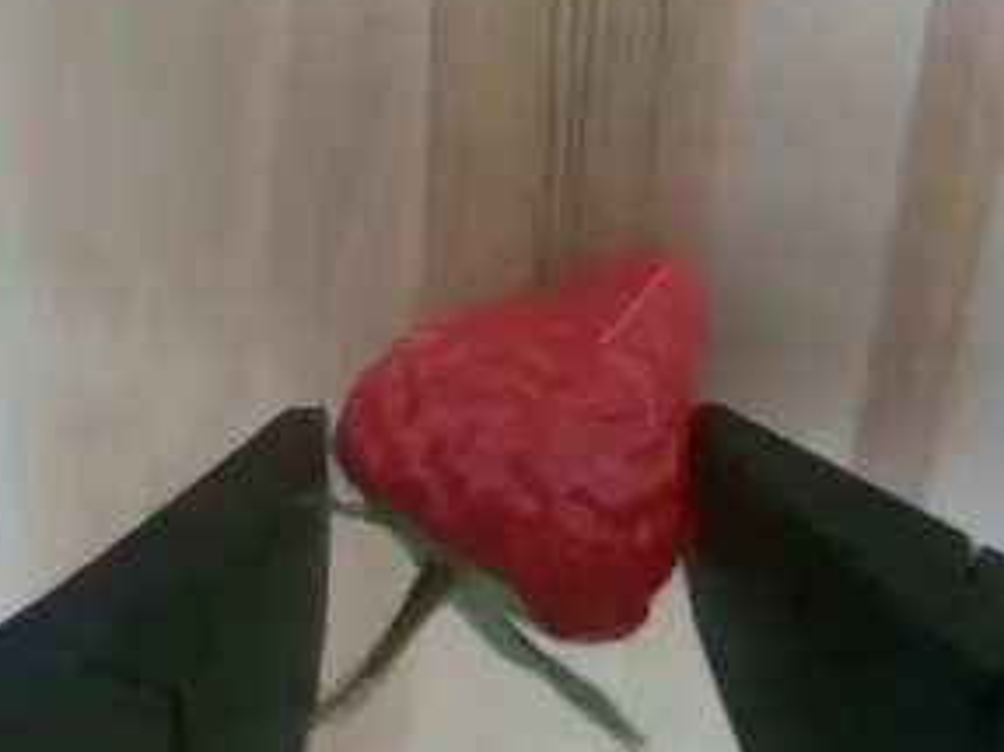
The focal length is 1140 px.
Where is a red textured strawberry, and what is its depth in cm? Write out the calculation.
Pixel: (519, 414)
Edges: (361, 490), (690, 509)
Apparent span = √((690 - 361)² + (509 - 490)²) = 330 px
True span ≈ 2.8 cm
Depth = focal length · true span / apparent span = 1140 · 2.8 / 330 = 9.7 cm
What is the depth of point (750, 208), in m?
0.10
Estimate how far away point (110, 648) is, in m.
0.06
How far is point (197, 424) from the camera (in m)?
0.12
